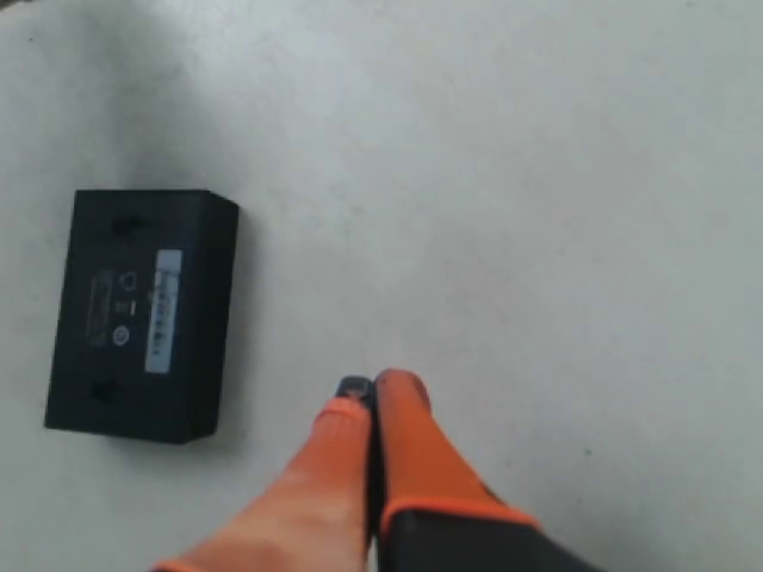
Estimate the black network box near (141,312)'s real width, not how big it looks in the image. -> 5.8 cm
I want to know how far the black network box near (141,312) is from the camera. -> 19.5 cm
